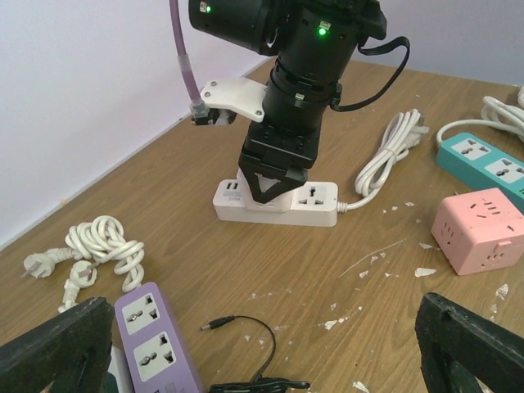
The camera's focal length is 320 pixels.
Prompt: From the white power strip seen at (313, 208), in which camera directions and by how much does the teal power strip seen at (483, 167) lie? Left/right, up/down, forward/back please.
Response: Right 20.5 centimeters, up 4.9 centimeters and back 0.1 centimeters.

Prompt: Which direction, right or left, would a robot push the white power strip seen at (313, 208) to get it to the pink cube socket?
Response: Right.

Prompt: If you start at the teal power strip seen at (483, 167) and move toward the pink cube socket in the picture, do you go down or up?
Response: Down.

